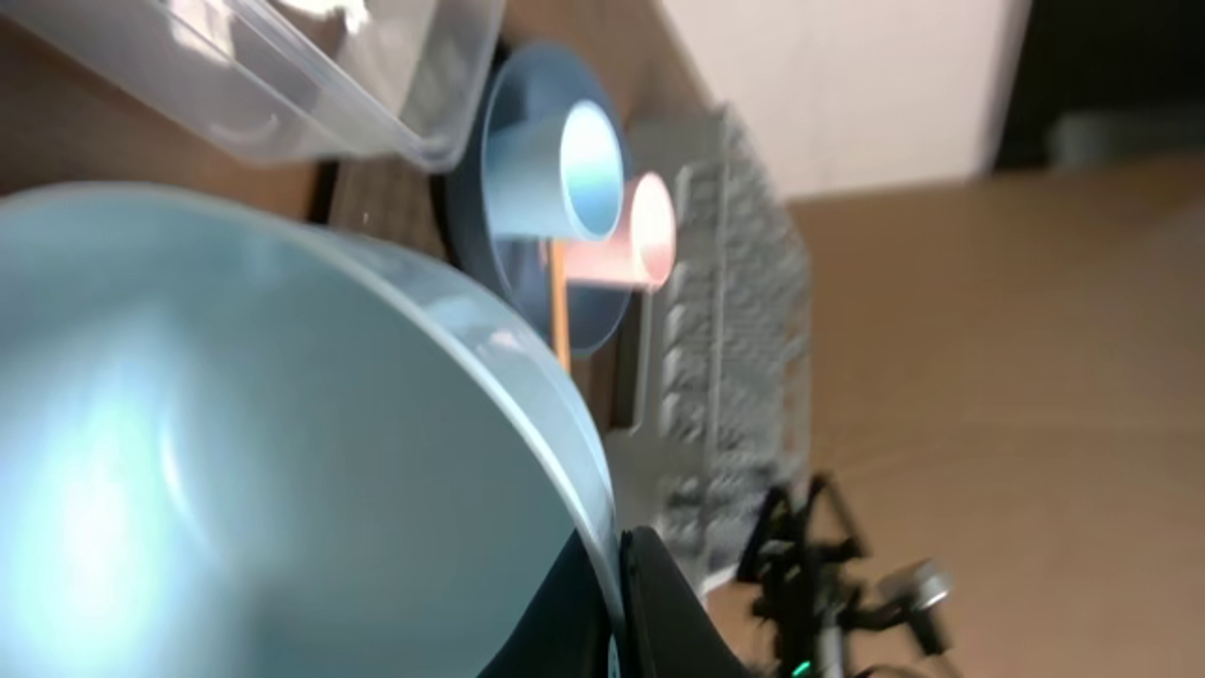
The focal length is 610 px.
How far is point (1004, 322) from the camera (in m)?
0.940
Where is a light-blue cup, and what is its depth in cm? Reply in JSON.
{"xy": [554, 159], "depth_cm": 32.0}
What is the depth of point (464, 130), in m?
0.234
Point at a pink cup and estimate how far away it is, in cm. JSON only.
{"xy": [626, 260], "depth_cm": 40.9}
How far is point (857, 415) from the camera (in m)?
1.000
